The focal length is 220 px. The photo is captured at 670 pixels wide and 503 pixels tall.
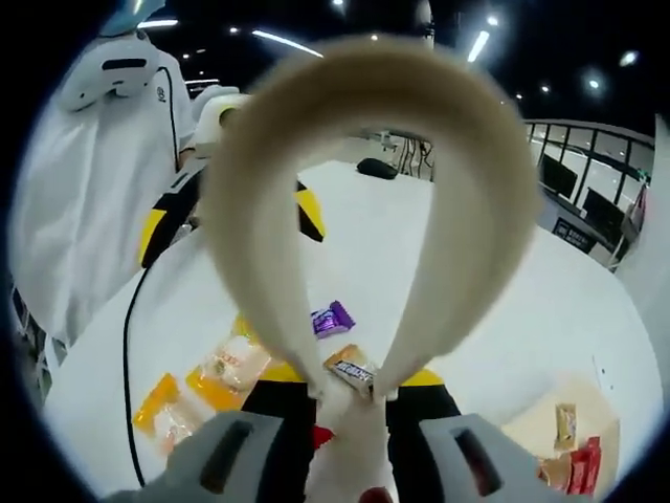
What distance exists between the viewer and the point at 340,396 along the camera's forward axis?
117mm

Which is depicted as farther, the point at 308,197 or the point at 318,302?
the point at 308,197

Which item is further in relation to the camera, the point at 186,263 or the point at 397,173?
the point at 397,173

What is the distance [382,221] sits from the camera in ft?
0.996

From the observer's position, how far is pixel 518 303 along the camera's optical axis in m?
0.198

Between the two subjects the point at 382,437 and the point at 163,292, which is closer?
the point at 382,437

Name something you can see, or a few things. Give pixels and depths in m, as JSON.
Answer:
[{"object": "candy", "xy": [352, 371], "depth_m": 0.129}]

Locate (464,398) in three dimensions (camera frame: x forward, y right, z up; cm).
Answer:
(11.7, 8.2, -9.6)

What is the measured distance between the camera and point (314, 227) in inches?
7.70

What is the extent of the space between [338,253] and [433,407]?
18.5 cm

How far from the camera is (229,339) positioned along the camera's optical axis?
0.398 feet

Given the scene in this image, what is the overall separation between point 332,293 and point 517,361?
183mm

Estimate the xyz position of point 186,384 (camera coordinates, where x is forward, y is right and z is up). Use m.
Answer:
(0.099, -0.104, -0.080)

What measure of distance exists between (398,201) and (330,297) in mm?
256

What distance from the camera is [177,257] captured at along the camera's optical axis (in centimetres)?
19.5

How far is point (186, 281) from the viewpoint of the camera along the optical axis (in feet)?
0.561

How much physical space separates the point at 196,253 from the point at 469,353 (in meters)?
0.285

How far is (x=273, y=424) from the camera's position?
4.9cm
